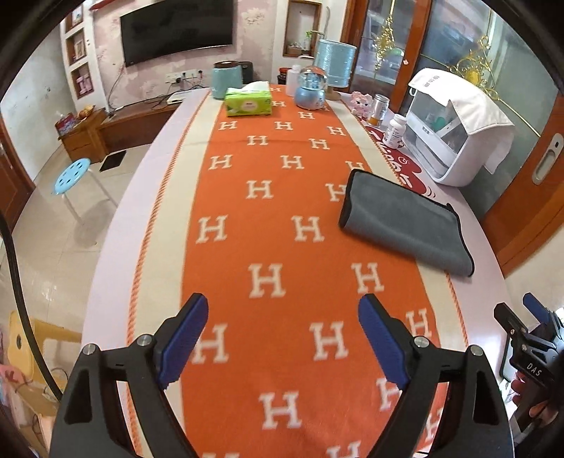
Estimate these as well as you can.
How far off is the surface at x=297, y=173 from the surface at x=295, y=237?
Around 0.156 m, point to point.
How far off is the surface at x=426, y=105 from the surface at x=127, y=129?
Around 2.322 m, point to point.
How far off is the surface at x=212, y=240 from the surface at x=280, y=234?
Around 0.106 m, point to point.
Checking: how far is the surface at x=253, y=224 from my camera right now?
Maybe 0.345 m.
